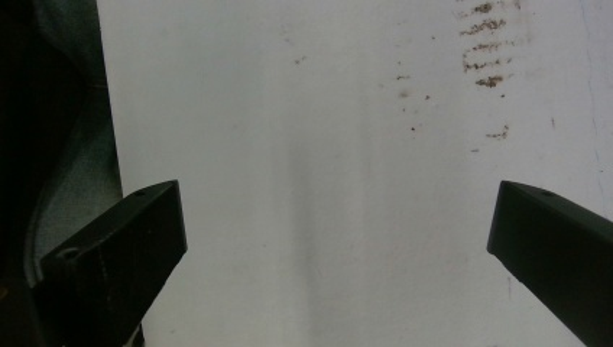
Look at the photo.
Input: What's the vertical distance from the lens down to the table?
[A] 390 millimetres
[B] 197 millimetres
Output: [B]
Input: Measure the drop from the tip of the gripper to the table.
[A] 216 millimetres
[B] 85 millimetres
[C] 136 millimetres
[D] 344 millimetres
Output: [B]
